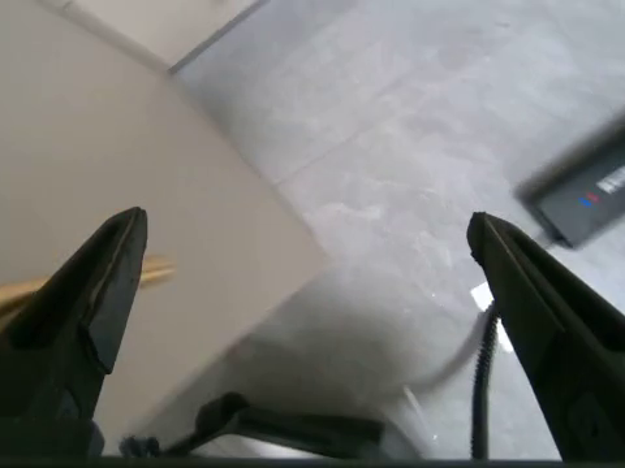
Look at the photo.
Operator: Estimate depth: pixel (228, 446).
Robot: 54.5 centimetres.
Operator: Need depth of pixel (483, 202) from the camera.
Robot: 68.7 centimetres.
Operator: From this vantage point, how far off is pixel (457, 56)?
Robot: 66.5 centimetres.
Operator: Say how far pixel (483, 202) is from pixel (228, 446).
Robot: 51.8 centimetres.
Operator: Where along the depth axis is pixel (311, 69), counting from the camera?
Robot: 70.8 centimetres.
